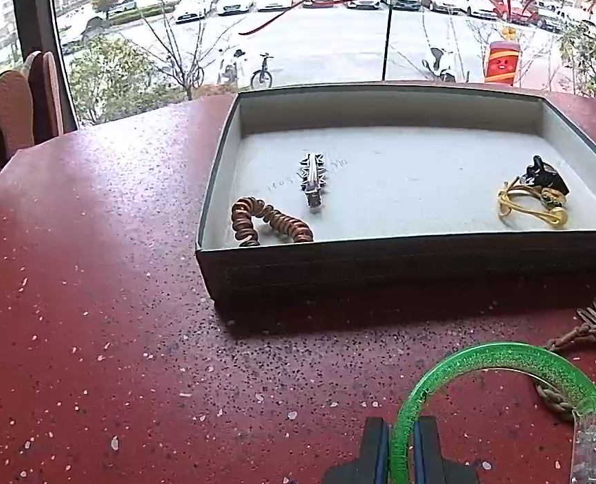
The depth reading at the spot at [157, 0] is 961mm.
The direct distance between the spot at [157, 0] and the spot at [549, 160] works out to 1055mm.
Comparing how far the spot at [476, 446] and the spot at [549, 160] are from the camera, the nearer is the spot at [476, 446].
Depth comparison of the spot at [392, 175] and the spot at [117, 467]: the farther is the spot at [392, 175].
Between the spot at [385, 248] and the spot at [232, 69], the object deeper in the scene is the spot at [232, 69].
